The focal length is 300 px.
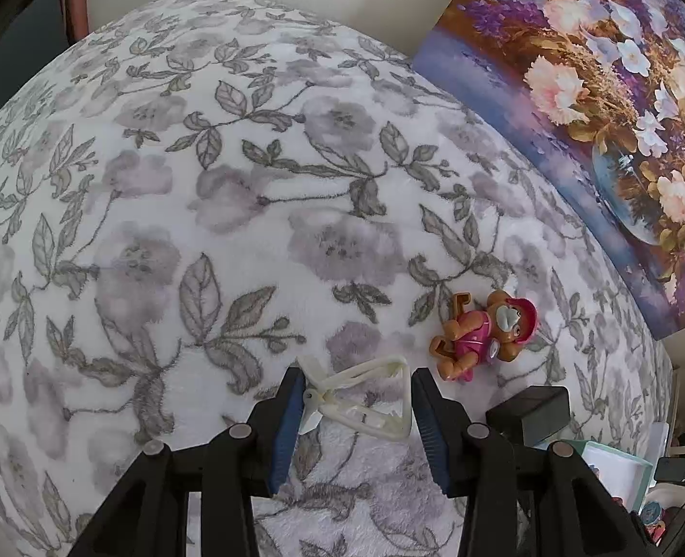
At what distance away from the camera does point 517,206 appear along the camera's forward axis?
251mm

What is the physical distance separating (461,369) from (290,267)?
12.0cm

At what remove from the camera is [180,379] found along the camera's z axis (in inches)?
5.45

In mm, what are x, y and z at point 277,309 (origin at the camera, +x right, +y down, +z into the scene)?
(-37, 17, 165)

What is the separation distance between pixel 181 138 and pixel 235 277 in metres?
0.127

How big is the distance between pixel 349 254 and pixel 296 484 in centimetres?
14.3

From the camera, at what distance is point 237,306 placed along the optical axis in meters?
0.160

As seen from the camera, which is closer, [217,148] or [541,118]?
[217,148]

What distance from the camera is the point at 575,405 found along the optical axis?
0.198 m

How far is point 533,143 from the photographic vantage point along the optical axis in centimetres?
27.4

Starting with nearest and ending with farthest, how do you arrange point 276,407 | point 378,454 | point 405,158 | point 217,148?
point 276,407
point 378,454
point 217,148
point 405,158

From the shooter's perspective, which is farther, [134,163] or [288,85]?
[288,85]

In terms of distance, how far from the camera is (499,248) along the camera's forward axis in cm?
22.5

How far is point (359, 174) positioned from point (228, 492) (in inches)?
8.16

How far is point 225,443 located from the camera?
0.217 ft

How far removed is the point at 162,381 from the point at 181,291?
5.3 cm

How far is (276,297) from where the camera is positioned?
0.167m

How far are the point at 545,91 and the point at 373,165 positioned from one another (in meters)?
0.234

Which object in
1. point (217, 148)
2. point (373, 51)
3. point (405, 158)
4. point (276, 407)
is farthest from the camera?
point (373, 51)

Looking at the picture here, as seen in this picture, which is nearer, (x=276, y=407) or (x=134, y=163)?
(x=276, y=407)

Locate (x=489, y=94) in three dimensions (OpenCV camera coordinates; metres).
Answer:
(0.166, -0.219, 0.265)

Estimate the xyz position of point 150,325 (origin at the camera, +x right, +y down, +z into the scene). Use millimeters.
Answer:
(-110, 25, 143)

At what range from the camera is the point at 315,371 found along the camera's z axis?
13.0 centimetres
